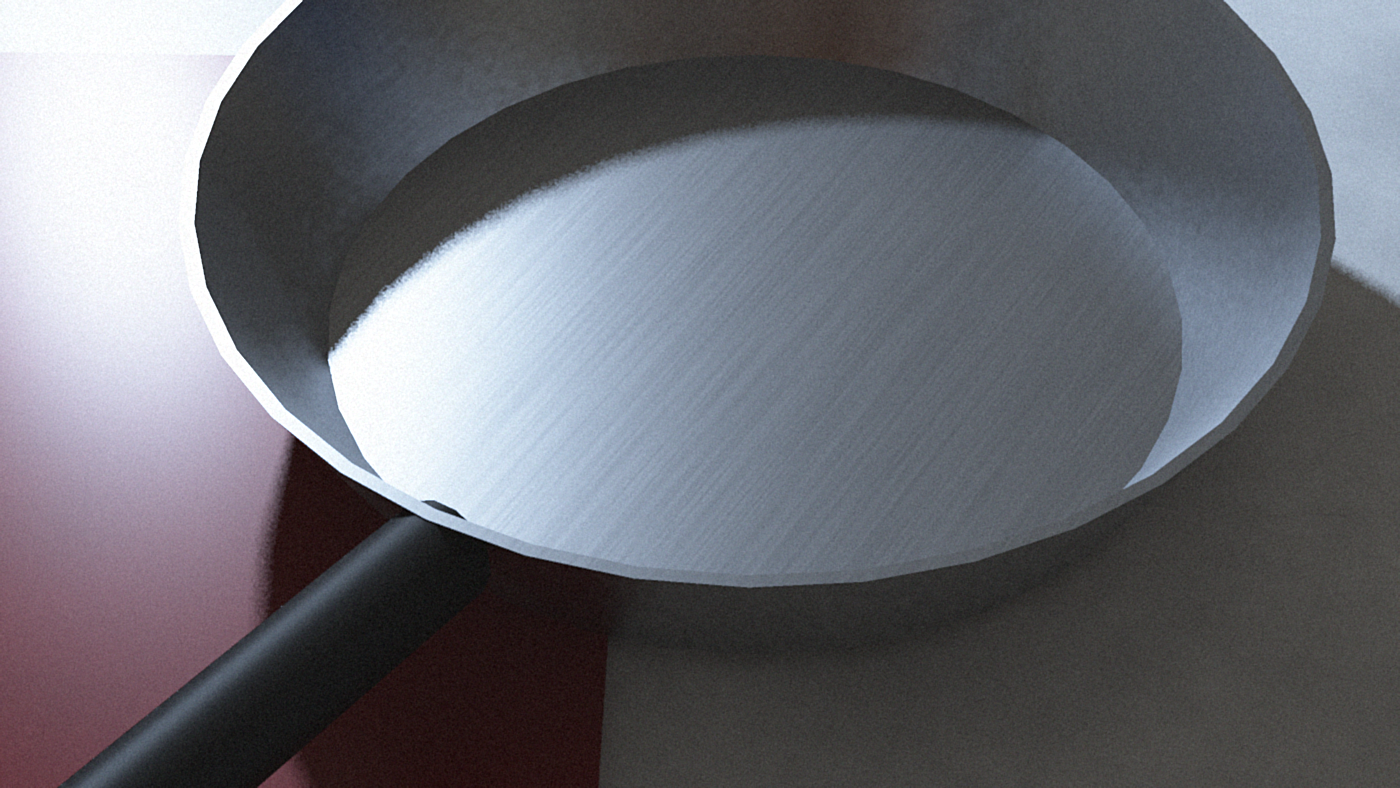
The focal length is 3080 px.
> How far from the point at (1014, 141) is the pan at (726, 313)?
About 9.0 centimetres.
> does the pan at (726, 313) exceed 160 centimetres in distance from the camera
Write 1 for yes and 0 for no.
0
> Please report the distance between the lens and the point at (624, 675).
About 60.6 centimetres.
> the depth at the point at (845, 398)?
About 65.3 centimetres.
